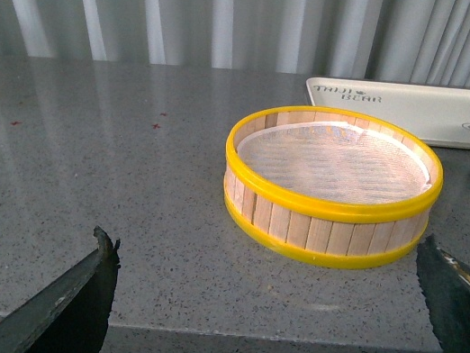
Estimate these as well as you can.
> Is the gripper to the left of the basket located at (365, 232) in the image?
Yes
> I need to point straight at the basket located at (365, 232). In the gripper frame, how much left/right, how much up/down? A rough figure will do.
Right 4 inches, down 5 inches
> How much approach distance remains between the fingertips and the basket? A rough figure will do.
6 inches
